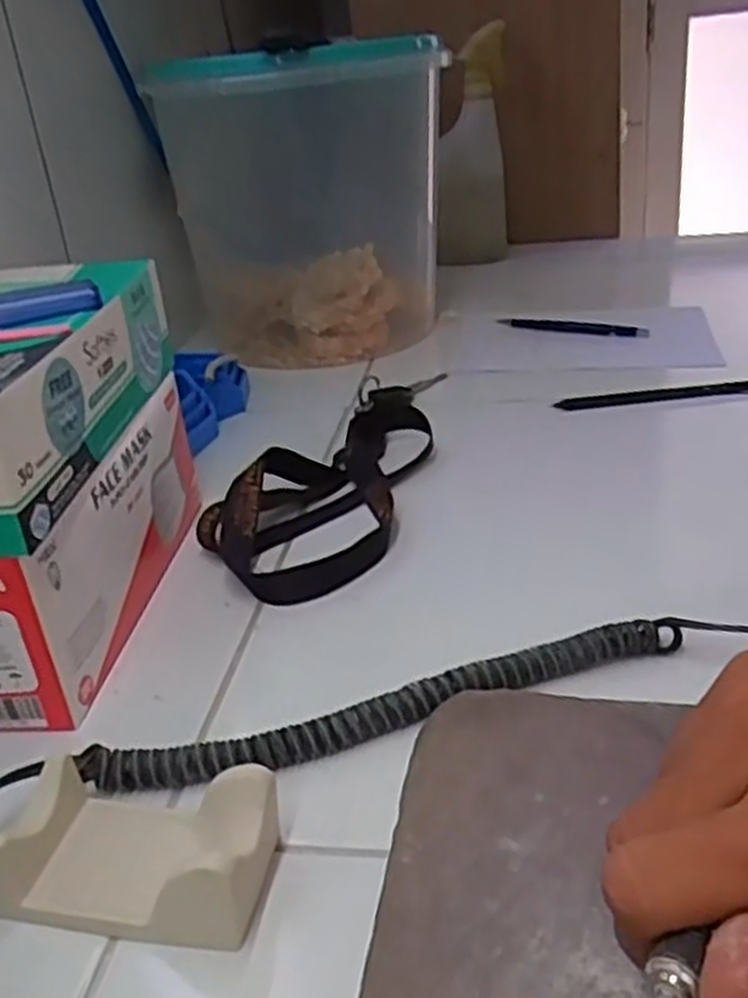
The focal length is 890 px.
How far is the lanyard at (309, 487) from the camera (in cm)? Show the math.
Opposite edges: (196, 533), (445, 376)
Real size ≈ 17.5 cm
Size in the image = √((445 - 196)² + (533 - 376)²) = 294 px
Distance = focal length × real size / size in the image = 890 × 17.5 / 294 = 53.0 cm
